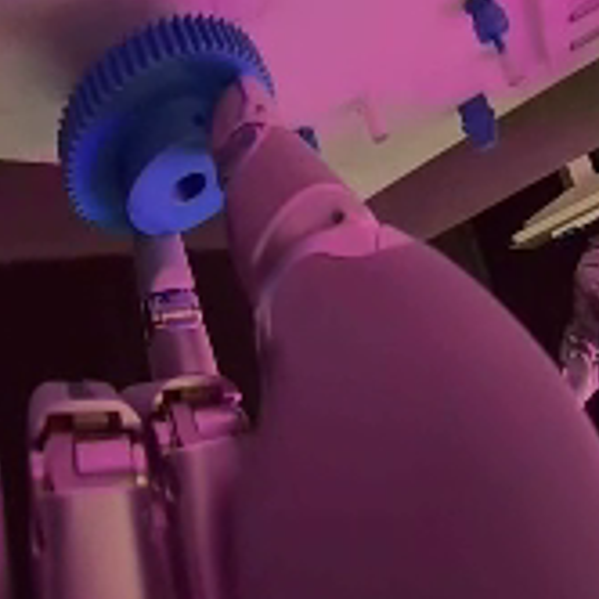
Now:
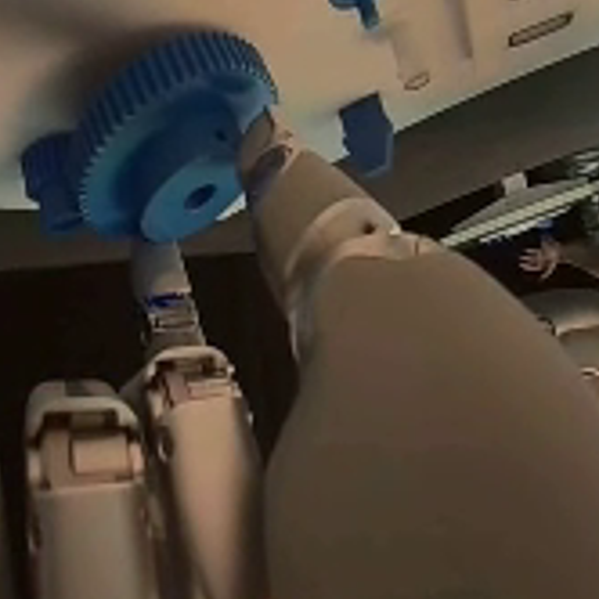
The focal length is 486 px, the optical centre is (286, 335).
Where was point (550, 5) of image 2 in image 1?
[595, 21]
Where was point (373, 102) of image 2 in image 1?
[481, 99]
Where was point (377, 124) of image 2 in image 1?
[484, 114]
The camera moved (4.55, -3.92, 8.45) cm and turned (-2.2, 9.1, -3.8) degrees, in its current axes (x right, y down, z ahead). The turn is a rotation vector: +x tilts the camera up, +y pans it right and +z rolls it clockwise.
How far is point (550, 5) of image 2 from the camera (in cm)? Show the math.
Same point in image 1: (595, 21)
Lens distortion: too large to triangulate
Depth by eye ≈ 13.2 cm
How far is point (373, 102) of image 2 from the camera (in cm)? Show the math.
Same point in image 1: (481, 99)
Lens distortion: too large to triangulate
Depth by eye ≈ 18.7 cm
